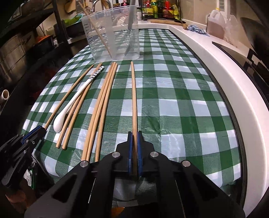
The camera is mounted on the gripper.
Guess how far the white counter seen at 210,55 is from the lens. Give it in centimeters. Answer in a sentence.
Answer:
The camera sees the white counter seen at 210,55 at a depth of 16.7 centimeters.
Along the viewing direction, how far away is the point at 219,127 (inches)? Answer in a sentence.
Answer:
Relative to the camera, the point at 219,127 sits at a depth of 4.7 inches.
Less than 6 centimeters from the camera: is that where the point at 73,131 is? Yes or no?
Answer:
no
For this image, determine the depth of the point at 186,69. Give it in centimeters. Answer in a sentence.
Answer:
The camera is separated from the point at 186,69 by 21.4 centimeters.
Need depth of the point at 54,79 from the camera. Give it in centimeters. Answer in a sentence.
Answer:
The camera is separated from the point at 54,79 by 26.3 centimeters.
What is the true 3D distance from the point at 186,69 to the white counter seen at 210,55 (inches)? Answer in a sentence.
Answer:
The white counter seen at 210,55 lies at a distance from the point at 186,69 of about 3.0 inches.
